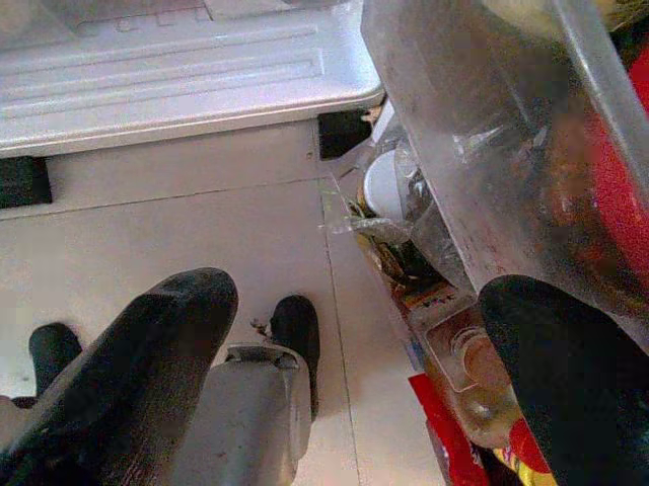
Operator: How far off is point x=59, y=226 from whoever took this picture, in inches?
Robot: 25.1 inches
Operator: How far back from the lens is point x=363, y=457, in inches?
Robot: 25.3 inches
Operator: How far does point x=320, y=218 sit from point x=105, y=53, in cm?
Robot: 37.2 centimetres
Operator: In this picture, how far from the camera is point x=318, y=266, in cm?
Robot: 65.0 centimetres
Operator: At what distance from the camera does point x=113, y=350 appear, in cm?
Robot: 6.5 centimetres
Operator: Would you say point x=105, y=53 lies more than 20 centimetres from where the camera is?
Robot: Yes
